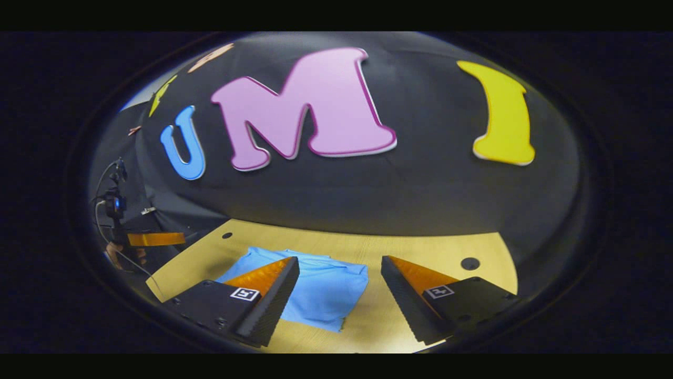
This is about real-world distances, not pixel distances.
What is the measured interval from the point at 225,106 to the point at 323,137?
0.892 feet

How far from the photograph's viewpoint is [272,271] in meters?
0.104

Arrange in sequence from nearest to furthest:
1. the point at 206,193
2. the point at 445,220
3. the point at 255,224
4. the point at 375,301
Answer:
the point at 375,301
the point at 445,220
the point at 206,193
the point at 255,224

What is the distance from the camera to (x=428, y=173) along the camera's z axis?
32.4cm

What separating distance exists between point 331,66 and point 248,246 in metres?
0.671

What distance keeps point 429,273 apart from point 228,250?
674mm

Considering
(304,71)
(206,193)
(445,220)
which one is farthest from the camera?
(206,193)

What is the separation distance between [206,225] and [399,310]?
91.9cm

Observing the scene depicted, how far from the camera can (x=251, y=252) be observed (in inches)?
19.70

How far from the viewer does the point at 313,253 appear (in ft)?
1.623

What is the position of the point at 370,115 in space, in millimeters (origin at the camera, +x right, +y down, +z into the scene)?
(60, -160, 271)

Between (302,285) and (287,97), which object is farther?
(302,285)

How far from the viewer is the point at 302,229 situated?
63.1 centimetres

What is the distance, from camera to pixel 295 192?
448 millimetres

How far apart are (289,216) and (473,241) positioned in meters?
0.644

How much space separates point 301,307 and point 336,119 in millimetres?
456

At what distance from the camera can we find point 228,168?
0.421 m

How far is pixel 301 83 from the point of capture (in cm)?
25.0

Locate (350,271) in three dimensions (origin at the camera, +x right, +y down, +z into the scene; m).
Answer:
(0.036, 0.237, 0.408)

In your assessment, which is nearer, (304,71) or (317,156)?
(304,71)

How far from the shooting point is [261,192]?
47.6 centimetres

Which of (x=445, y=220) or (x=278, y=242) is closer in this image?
(x=445, y=220)

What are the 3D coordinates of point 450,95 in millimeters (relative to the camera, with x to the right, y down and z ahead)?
(200, -197, 198)
